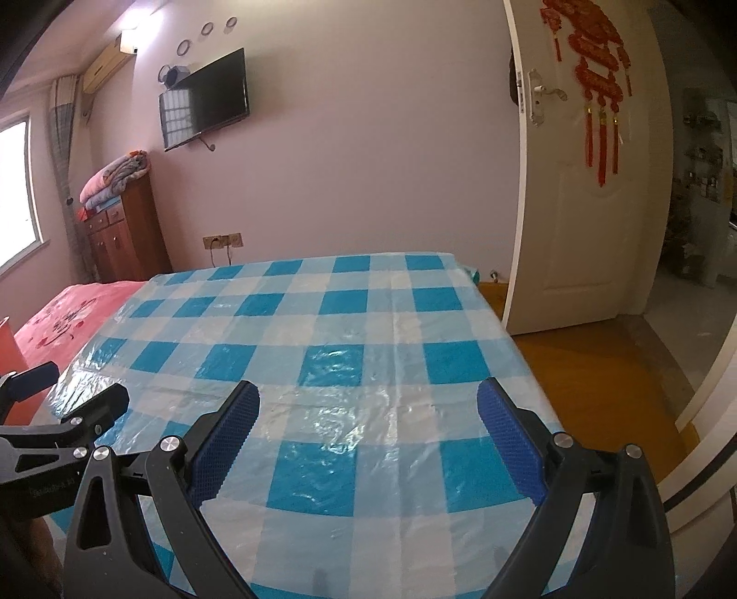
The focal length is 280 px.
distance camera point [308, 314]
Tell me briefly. Maybe 33.0 centimetres.
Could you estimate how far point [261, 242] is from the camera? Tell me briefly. That's 160.2 centimetres.
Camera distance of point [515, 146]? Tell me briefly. Point [515, 146] sits about 106.1 centimetres away.
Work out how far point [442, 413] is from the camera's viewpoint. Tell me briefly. 20.3 centimetres.
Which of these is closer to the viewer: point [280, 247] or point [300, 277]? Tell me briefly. It looks like point [300, 277] is nearer.
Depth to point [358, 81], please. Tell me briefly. About 102.6 centimetres from the camera.
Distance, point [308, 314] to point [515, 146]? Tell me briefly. I get 129.4 centimetres.
